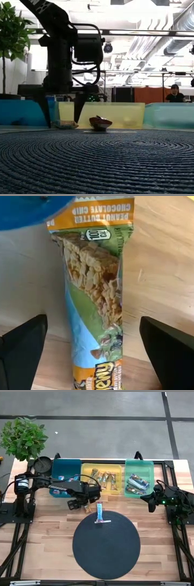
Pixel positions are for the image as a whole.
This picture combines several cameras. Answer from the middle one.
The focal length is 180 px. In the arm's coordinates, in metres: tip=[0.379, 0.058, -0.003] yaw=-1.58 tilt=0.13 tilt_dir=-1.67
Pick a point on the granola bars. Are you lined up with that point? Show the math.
Granola bars: at (95, 298)
Spot straight below the gripper: (96, 324)
Offset right in the picture ~ -0.006 m
Offset up in the picture ~ 0.027 m
Picture right, in the arm's axes = (cos(yaw), sin(yaw)) = (cos(-1.58), sin(-1.58)) = (-0.009, -1.000)
Picture up, in the arm's axes = (-sin(yaw), cos(yaw)) = (1.000, -0.009)
Move = offset right * picture right + offset up * picture up = -0.006 * (-0.009, -1.000) + 0.027 * (1.000, -0.009) = (0.027, 0.006) m
New position = tip + move = (0.379, 0.058) + (0.027, 0.006) = (0.406, 0.064) m
Distance to move = sqrt(0.027**2 + 0.006**2) = 0.028 m
Lined up (within 0.02 m)? 0.028 >= 0.02, so no
